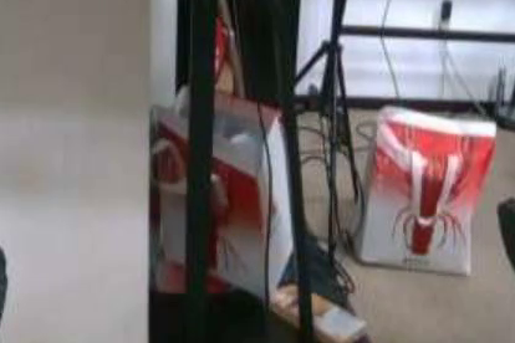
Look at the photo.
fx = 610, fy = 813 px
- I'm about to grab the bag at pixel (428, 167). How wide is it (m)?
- 0.273 metres.
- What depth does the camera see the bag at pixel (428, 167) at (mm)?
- 1496 millimetres.
